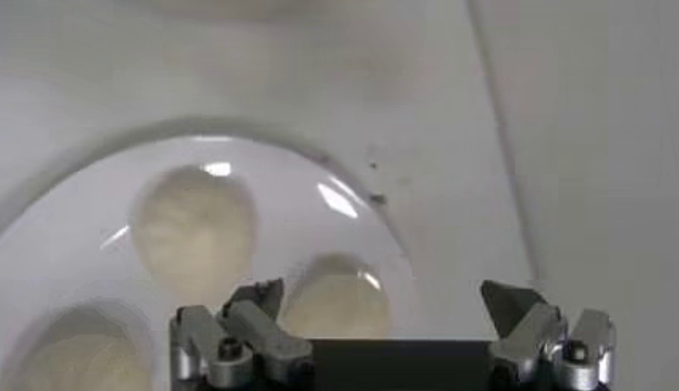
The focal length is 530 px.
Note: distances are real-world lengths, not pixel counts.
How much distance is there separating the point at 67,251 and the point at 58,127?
89 millimetres

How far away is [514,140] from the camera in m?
0.52

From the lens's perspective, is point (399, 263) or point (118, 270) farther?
point (399, 263)

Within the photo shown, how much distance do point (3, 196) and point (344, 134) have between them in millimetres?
250

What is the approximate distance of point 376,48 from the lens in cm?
48.5

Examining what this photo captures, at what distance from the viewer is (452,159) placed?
0.49 m

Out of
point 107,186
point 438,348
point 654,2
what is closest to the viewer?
point 438,348

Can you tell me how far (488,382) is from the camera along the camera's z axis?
0.15 m

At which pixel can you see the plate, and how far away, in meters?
(26, 220), 0.325 meters

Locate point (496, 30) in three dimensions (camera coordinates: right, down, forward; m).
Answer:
(0.161, -0.168, 0.525)

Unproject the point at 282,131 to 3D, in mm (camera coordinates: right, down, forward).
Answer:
(-46, -53, 430)

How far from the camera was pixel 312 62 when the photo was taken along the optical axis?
45.6cm

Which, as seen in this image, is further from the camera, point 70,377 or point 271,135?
point 271,135

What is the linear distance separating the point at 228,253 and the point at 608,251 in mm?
321

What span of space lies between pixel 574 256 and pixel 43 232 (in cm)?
42.3

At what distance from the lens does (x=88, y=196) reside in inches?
13.60

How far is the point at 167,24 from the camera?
414mm

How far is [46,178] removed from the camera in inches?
14.06
